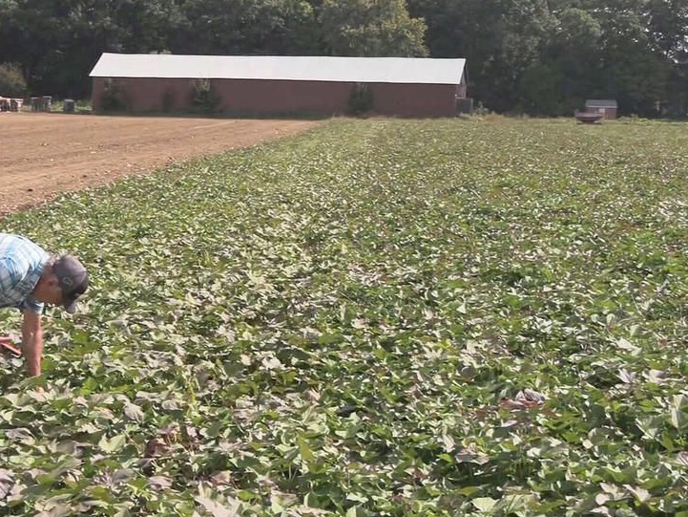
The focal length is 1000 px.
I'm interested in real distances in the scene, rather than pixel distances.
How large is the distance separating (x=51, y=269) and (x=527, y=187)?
1624 cm

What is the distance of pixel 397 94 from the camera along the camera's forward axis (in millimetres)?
77207

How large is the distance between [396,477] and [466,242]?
27.8ft

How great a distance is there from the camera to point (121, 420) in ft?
19.7

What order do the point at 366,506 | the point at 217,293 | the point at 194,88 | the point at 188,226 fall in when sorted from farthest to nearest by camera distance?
the point at 194,88 → the point at 188,226 → the point at 217,293 → the point at 366,506

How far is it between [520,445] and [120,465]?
7.21ft

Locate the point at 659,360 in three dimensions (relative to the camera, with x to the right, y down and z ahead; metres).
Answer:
(2.32, 0.75, 7.54)

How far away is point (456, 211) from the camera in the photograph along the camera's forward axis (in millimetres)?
16818

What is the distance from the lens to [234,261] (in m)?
11.7

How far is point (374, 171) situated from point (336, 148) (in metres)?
10.1

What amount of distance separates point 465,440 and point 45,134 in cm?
3853

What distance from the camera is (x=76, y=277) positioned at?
571 centimetres

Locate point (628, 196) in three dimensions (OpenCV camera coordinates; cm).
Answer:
(551, -121, 1979)

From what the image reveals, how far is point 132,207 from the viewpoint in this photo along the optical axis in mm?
16394

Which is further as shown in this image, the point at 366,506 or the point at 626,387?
the point at 626,387

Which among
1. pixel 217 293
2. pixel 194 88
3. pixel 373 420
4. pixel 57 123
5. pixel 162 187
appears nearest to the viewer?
pixel 373 420

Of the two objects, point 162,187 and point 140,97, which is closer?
point 162,187

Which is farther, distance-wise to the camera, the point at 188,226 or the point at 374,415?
the point at 188,226

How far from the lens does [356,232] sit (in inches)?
575

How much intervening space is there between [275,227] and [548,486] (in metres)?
9.97

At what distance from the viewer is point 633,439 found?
601 centimetres

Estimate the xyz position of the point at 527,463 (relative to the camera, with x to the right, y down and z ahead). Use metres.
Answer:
(0.98, 1.10, 5.46)

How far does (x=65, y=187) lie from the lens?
21.3m
